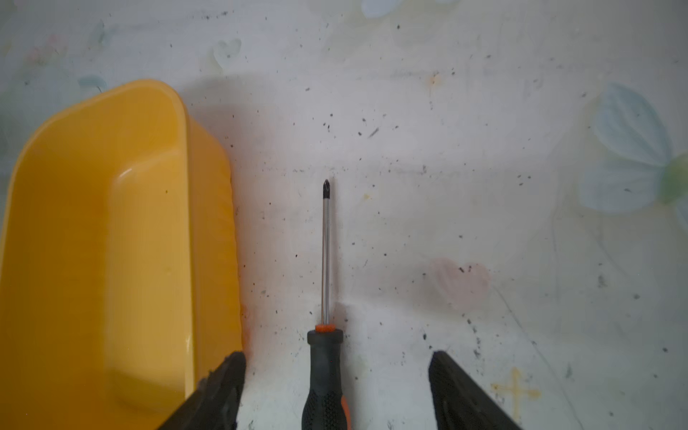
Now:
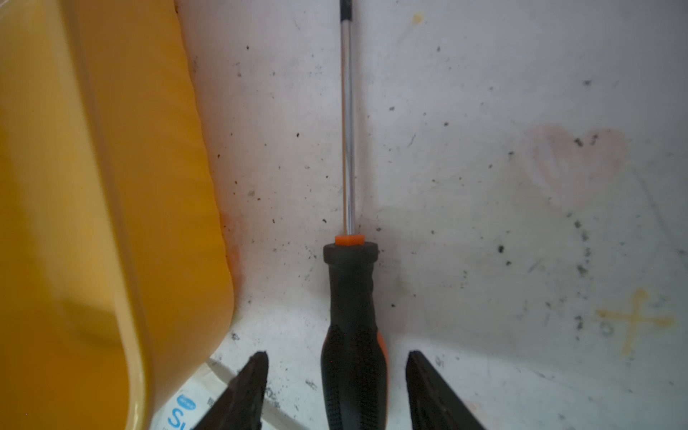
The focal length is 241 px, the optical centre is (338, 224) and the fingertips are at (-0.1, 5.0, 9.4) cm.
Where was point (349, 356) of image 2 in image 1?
[320, 413]
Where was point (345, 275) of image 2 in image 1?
[320, 352]
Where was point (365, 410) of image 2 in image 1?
out of view
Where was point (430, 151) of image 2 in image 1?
[377, 270]
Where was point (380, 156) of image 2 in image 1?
[346, 271]
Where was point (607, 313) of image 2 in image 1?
[498, 386]
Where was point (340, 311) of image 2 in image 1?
[316, 380]
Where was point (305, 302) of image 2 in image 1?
[294, 375]
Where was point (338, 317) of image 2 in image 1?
[314, 385]
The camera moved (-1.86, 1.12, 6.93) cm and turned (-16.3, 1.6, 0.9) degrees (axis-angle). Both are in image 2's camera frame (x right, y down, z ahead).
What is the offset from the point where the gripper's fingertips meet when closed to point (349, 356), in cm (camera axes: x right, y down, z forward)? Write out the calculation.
Same point in image 1: (320, 413)
Lens distortion: small, but non-square pixels can throw off triangulation
Estimated depth ≈ 9.8 cm
Right of the camera ≈ 0.5 cm
Down from the camera ≈ 5.0 cm
From the fingertips = (right, down, depth) - fingertips = (0.5, 5.0, 9.8) - (-0.1, 5.0, 9.4) = (0.6, 0.0, 0.4) cm
Between the fingers? yes
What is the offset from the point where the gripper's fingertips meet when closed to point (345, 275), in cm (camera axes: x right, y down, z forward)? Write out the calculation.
Same point in image 1: (320, 352)
Lens distortion: small, but non-square pixels can throw off triangulation
Estimated depth ≈ 10.0 cm
Right of the camera = (x - centre x) · depth / focal length = (345 - 338) · 10.0 / 241 = 0.3 cm
Down from the camera = (y - centre y) · depth / focal length = (275 - 224) · 10.0 / 241 = 2.1 cm
From the fingertips = (right, down, depth) - fingertips = (0.3, 2.1, 10.0) - (-0.1, 5.0, 9.4) = (0.4, -2.9, 0.6) cm
Between the fingers? no
